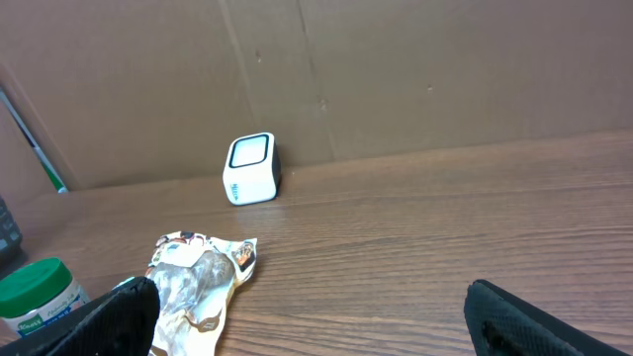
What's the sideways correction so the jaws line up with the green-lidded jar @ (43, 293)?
28.1 cm to the left

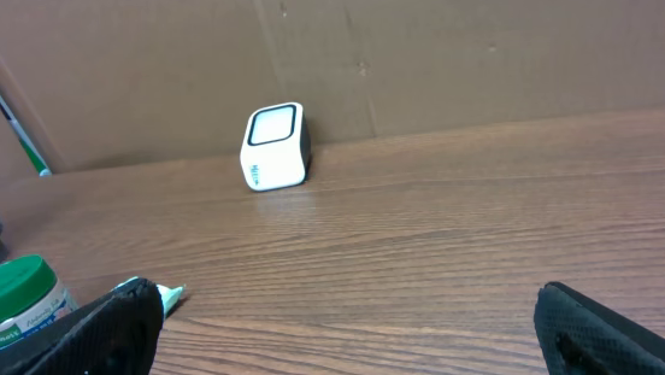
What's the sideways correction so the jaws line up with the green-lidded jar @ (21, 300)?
28.2 cm to the left

